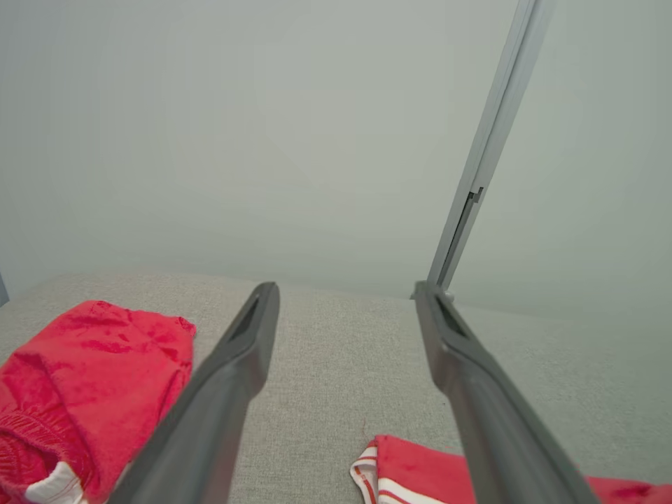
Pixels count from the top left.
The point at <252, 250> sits 74.6 centimetres from the camera.
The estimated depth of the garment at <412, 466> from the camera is 23.6 centimetres.
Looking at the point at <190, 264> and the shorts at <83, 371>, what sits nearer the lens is the shorts at <83, 371>.
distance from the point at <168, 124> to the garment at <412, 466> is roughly 66.0 centimetres
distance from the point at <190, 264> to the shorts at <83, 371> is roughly 53.0 centimetres
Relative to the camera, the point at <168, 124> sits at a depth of 63.8 centimetres.
